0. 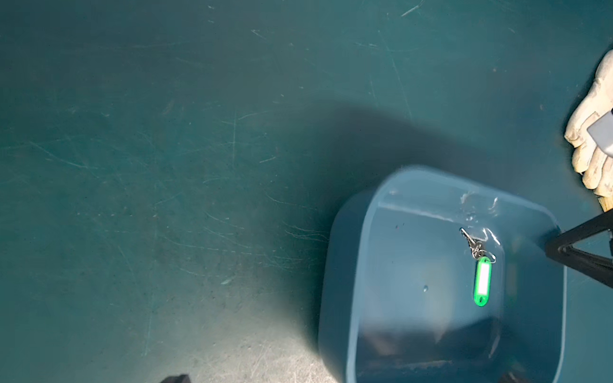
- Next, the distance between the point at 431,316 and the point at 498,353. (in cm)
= 10.0
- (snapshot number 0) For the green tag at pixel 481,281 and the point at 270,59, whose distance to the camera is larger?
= green tag at pixel 481,281
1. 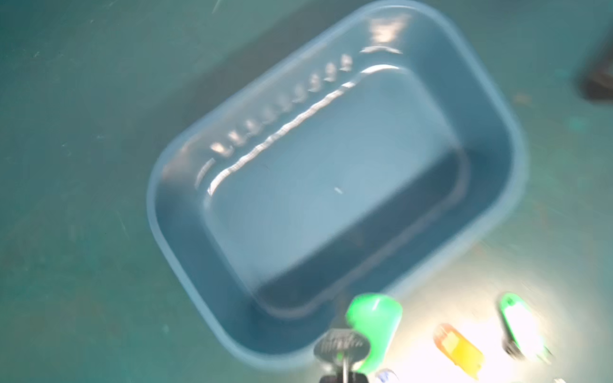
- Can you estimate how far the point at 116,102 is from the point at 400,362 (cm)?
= 32.9
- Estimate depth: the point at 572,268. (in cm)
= 25.9
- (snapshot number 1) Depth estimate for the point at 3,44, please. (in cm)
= 31.7
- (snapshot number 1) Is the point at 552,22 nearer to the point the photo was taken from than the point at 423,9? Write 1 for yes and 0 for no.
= 0
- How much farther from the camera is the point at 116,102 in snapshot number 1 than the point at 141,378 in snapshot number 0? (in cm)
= 9.7
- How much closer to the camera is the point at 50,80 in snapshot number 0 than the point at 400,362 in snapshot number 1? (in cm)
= 7.9
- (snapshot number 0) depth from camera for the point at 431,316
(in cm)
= 29.2
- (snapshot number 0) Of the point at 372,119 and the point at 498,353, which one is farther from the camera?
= point at 498,353
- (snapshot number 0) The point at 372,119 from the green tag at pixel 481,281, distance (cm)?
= 19.8
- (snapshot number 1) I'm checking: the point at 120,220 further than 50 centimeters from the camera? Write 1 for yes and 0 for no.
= 0
